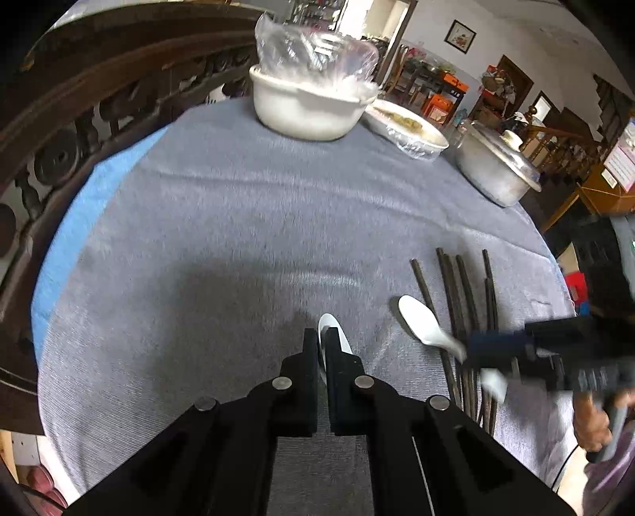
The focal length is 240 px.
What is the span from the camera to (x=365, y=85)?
234mm

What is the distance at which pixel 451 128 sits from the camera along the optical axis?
122.69 inches

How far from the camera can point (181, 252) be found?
16.5 centimetres

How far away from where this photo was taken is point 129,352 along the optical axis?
0.12m

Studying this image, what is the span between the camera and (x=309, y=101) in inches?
9.18

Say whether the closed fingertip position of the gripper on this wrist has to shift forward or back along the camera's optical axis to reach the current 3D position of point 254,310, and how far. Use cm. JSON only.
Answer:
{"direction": "forward", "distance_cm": 2.8}

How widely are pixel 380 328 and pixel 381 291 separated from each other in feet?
0.11

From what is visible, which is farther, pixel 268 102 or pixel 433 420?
pixel 268 102

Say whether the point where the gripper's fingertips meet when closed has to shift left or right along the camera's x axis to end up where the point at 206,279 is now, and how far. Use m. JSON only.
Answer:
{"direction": "left", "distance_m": 0.078}

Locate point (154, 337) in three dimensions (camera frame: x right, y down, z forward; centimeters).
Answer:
(-10.5, 4.2, 12.8)

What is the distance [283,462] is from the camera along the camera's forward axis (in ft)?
0.36

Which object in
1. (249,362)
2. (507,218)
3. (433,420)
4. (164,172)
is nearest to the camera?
(433,420)

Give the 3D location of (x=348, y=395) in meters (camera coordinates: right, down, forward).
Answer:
(0.011, 0.042, 0.076)

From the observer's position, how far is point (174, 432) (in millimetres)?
49

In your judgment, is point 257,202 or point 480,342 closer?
point 480,342

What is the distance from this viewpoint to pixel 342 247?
207 mm

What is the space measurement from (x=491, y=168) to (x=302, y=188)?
0.36 m

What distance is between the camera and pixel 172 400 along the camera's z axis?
11.2 centimetres

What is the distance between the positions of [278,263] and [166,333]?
0.315 feet

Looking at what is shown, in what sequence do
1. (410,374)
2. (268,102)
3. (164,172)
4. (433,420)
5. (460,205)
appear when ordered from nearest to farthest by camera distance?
1. (433,420)
2. (410,374)
3. (164,172)
4. (268,102)
5. (460,205)

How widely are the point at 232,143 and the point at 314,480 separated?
0.34 m

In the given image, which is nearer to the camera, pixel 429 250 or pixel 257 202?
pixel 257 202

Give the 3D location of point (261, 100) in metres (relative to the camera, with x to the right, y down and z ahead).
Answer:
(-0.072, -0.223, 0.253)

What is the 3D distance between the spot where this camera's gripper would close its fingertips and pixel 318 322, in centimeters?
3.5

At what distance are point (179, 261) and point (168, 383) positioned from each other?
3.48 inches

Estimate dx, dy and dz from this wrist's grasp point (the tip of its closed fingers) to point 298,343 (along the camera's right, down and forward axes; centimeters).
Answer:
(-1.2, 1.2, 2.4)

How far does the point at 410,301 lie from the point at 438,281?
0.06 metres
